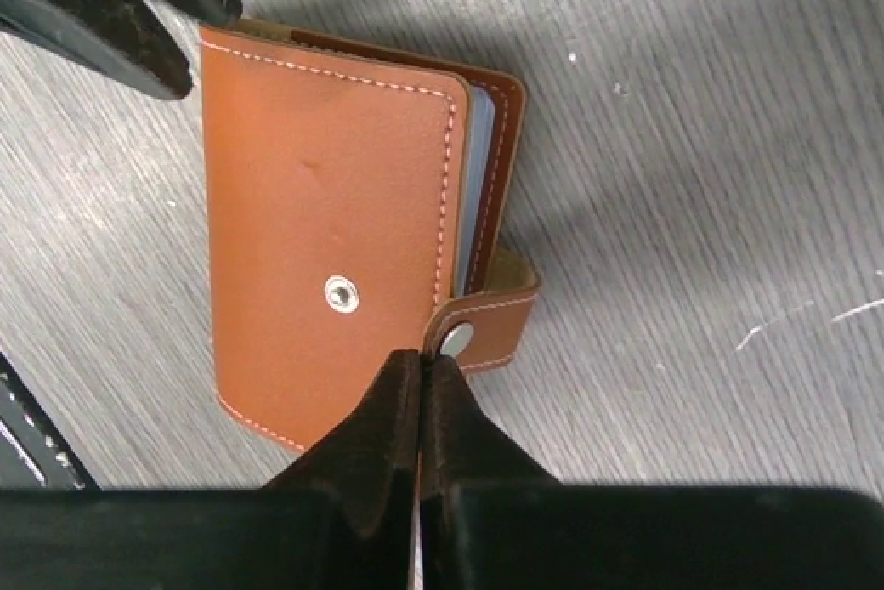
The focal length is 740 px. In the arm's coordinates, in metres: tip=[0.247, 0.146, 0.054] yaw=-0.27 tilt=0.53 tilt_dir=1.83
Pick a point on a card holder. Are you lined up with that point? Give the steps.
Card holder: pixel (334, 116)
Where the gripper would land: (471, 279)
Gap right in the picture: about -0.022 m
Gap up in the picture: about 0.046 m
Picture right, in the arm's axes = (cos(yaw), sin(yaw)) = (cos(-0.27), sin(-0.27)) = (0.964, -0.267)
Picture up, in the arm's axes = (-sin(yaw), cos(yaw)) = (0.267, 0.964)
Move = gap right * picture right + gap up * picture up = -0.022 * (0.964, -0.267) + 0.046 * (0.267, 0.964) = (-0.009, 0.050) m
New position = tip + move = (0.247, 0.146) + (-0.009, 0.050) = (0.238, 0.196) m
Distance to move = sqrt((-0.009)^2 + 0.050^2) = 0.051 m
Lined up (within 0.02 m)? 0.051 >= 0.02, so no
